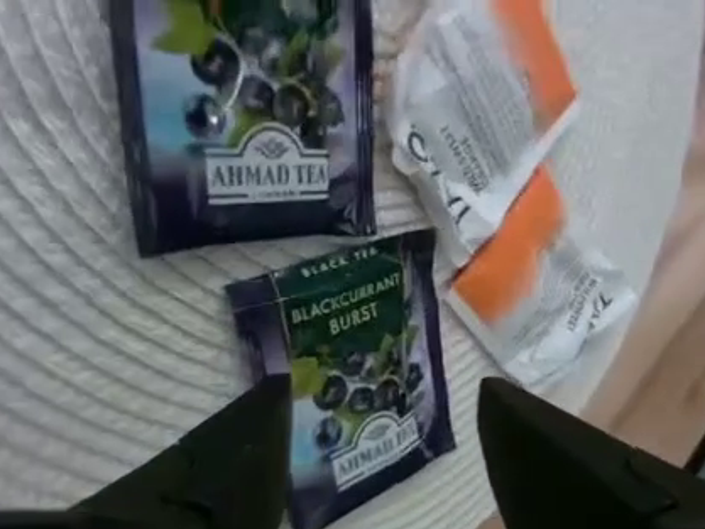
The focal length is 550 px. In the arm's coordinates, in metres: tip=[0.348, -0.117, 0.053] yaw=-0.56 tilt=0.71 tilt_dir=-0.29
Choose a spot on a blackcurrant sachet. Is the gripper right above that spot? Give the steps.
Blackcurrant sachet: at (359, 381)
Where the gripper would land: (279, 361)
Gap right in the picture ~ 0.027 m
Gap up in the picture ~ -0.010 m
Picture right, in the arm's axes = (cos(yaw), sin(yaw)) = (cos(-0.56), sin(-0.56)) = (0.847, -0.531)
Picture up, in the arm's axes = (-sin(yaw), cos(yaw)) = (0.531, 0.847)
Move = gap right * picture right + gap up * picture up = 0.027 * (0.847, -0.531) + (-0.010) * (0.531, 0.847) = (0.018, -0.023) m
New position = tip + move = (0.348, -0.117) + (0.018, -0.023) = (0.366, -0.140) m
Distance to move = sqrt(0.018**2 + (-0.023)**2) = 0.029 m
Lined up (within 0.02 m)? 0.029 >= 0.02, so no
